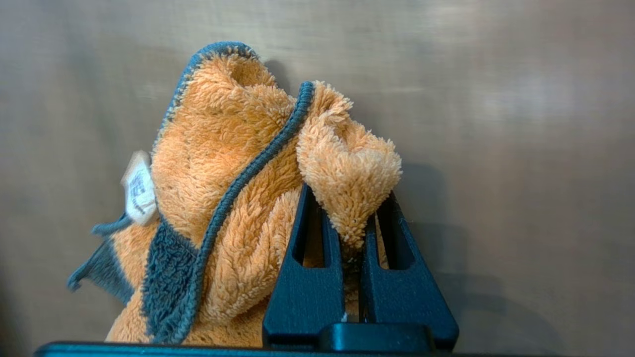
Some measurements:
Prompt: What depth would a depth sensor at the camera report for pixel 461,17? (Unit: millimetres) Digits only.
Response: 101

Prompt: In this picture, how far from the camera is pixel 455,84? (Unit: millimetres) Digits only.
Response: 106

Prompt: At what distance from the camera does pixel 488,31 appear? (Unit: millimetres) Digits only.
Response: 100

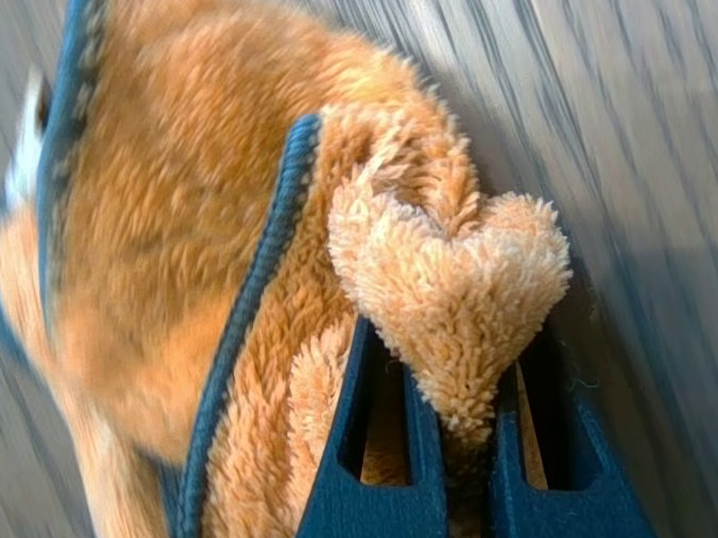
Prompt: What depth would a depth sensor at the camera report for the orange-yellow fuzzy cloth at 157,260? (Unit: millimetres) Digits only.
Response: 139

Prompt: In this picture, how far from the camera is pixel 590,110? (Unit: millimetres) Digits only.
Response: 112

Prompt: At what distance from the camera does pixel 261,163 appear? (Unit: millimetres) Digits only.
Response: 131

